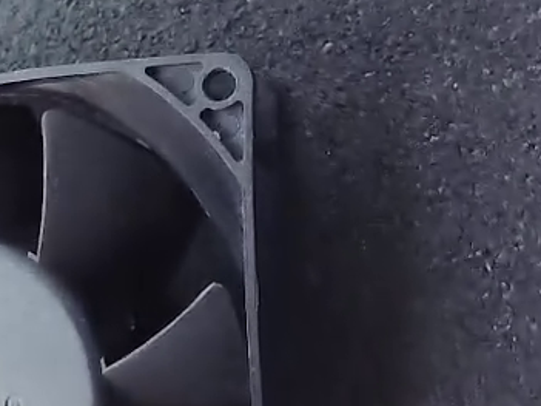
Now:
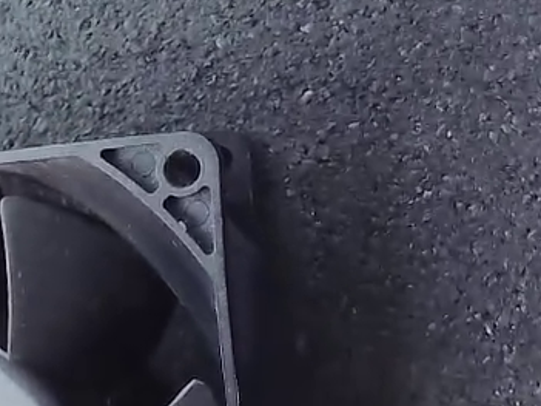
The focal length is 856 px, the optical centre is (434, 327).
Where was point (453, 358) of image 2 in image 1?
[455, 293]
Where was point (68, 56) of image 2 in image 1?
[108, 5]
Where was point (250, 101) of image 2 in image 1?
[275, 50]
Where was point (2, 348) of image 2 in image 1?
[32, 251]
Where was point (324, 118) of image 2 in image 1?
[342, 67]
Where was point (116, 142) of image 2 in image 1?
[159, 61]
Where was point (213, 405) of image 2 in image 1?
[231, 312]
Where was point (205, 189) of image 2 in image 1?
[239, 103]
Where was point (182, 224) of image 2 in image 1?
[216, 134]
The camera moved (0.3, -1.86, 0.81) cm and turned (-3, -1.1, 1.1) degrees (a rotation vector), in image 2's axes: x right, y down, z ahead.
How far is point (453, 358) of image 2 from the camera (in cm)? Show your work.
Same point in image 1: (455, 293)
Lens distortion: small
Without the rotation = (455, 293) rotated by (3, 1.1, -1.1) degrees = (470, 247)
Shift in y = 247 - 358 = -111 px
Pixels from centre = 247 - 327 = -80 px
Depth = (focal length * move down - pixels from centre * move ahead) / shift = (856 * (-1.86) - (-80) * 0.81) / (-111) = (-1592.16 - (-64.8)) / (-111) = -1527.36 / (-111) = 13.8 cm
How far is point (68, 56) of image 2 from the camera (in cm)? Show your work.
Same point in image 1: (108, 5)
Lens distortion: too large to triangulate
Estimated depth ≈ 12.2 cm
